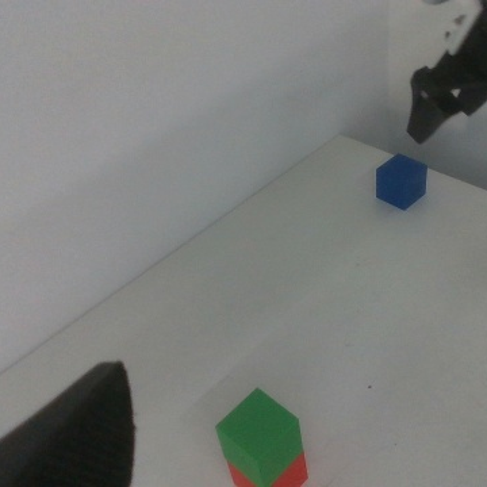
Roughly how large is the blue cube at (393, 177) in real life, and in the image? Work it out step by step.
Real span ≈ 7.5 cm
Edge pixels: (376, 169), (424, 192)
Span in pixels = √((424 - 376)² + (192 - 169)²) = 53 px
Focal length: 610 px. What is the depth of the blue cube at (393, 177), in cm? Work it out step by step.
Distance = focal length · real span / span in pixels = 610 · 7.5 / 53 = 86.3 cm
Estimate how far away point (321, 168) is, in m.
0.98
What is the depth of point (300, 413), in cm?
64.7
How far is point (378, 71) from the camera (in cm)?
104.8
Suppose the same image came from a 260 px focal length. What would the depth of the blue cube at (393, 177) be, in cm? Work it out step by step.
Distance = focal length · real span / span in pixels = 260 · 7.5 / 53 = 36.8 cm
